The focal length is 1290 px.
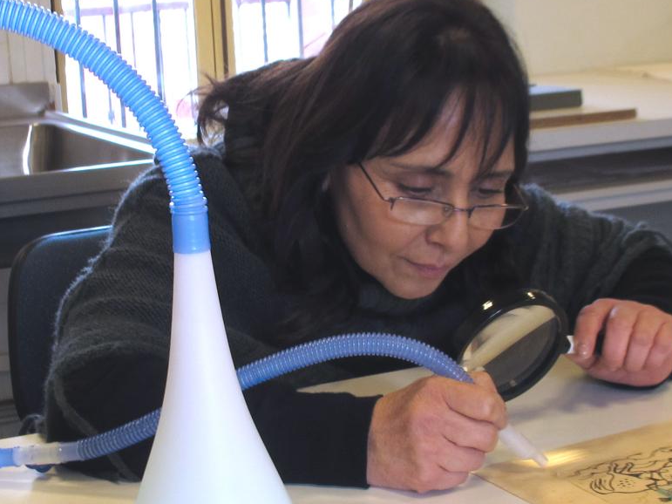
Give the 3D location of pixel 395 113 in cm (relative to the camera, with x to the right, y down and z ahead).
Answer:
(6, -13, 121)

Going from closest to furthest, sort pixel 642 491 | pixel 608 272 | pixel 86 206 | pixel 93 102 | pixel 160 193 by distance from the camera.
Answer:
1. pixel 642 491
2. pixel 160 193
3. pixel 608 272
4. pixel 86 206
5. pixel 93 102

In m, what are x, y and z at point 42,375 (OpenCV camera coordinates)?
(-0.30, 0.13, 1.32)

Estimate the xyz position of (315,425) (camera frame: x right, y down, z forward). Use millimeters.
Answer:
(-16, 130, 967)

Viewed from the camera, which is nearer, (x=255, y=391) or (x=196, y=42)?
(x=255, y=391)

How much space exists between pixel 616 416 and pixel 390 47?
0.40 m

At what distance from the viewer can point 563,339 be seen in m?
1.12

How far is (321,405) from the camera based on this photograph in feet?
3.26

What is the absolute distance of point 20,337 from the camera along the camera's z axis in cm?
130

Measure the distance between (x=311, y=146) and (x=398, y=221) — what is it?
11 centimetres

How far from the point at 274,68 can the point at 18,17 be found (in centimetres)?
78

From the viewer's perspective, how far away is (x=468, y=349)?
3.60 feet

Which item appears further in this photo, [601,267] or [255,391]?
[601,267]

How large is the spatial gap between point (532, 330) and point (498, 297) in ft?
0.58

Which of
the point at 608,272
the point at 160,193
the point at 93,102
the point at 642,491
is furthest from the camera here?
the point at 93,102

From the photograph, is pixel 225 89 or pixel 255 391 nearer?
pixel 255 391

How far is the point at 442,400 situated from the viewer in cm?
94

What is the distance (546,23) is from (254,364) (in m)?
2.60

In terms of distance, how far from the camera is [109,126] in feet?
8.10

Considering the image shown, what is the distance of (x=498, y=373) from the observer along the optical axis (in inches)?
42.8

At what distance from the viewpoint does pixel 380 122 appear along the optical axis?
3.97 feet

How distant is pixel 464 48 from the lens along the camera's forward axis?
122 centimetres

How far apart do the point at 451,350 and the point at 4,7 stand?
29.2 inches
